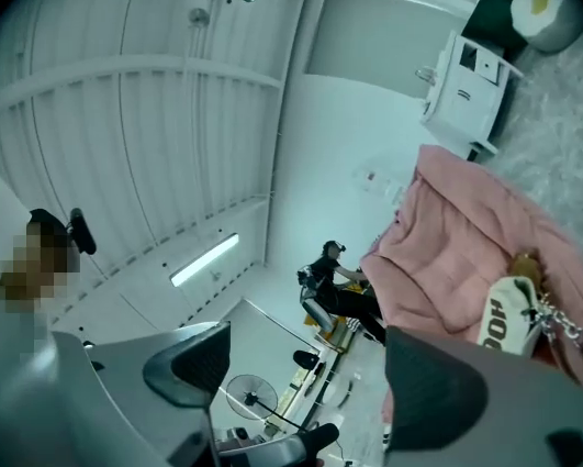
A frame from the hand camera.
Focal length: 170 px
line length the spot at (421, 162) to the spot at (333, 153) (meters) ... 1.9
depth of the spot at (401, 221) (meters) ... 0.6
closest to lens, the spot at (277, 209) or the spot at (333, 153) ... spot at (333, 153)
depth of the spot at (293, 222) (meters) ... 3.1
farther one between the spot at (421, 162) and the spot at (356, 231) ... spot at (356, 231)
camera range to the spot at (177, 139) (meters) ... 1.4
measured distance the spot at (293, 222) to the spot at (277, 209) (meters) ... 0.4
